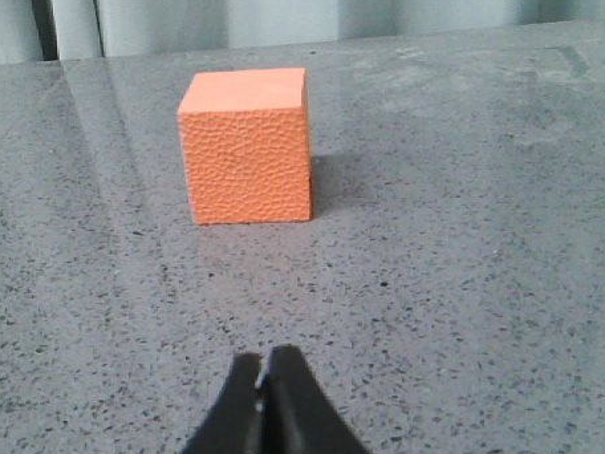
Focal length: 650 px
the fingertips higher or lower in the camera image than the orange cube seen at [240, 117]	Lower.
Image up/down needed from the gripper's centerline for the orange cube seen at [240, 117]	Up.
